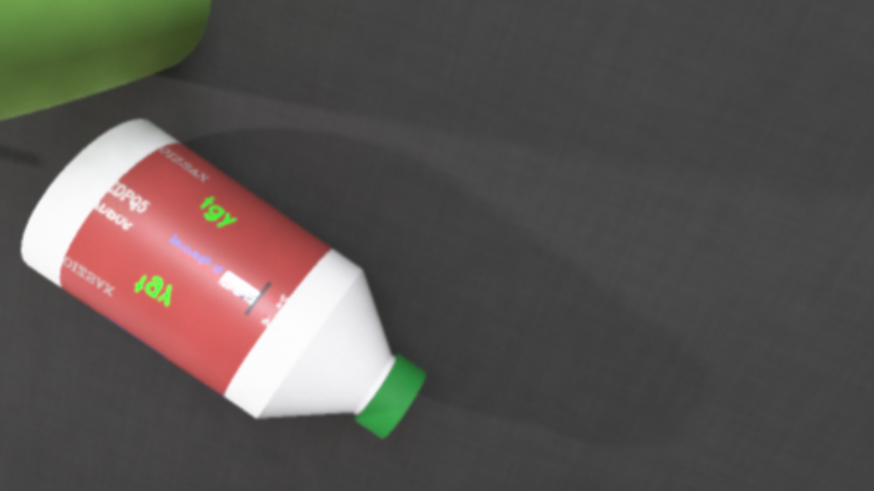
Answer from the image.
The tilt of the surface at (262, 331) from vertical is 65 deg.
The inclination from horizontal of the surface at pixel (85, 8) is 89 deg.
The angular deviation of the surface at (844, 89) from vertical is 90 deg.
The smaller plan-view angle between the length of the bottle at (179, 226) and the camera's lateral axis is 34 deg.
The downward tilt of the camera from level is 67 deg.
